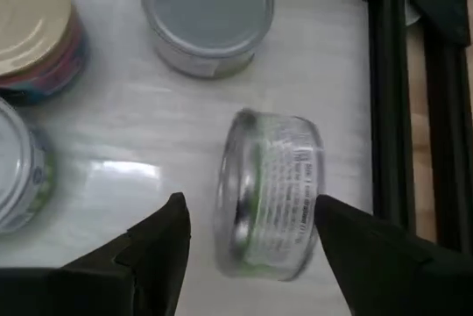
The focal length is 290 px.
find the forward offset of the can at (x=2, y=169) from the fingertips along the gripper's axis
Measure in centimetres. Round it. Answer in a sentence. The fingertips would come level with the can at (x=2, y=169) after a forward move of 4 cm.
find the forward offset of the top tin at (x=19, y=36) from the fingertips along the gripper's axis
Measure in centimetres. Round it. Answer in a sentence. The fingertips would come level with the top tin at (x=19, y=36) after a forward move of 6 cm.
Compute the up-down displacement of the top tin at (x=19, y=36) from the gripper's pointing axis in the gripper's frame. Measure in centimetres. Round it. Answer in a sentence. To bring the jaws onto the top tin at (x=19, y=36) vertically in the wrist view, the gripper should travel 6 cm up.
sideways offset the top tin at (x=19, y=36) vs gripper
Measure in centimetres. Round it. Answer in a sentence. The sideways correction needed to align the end effector with the top tin at (x=19, y=36) is 12 cm to the left.
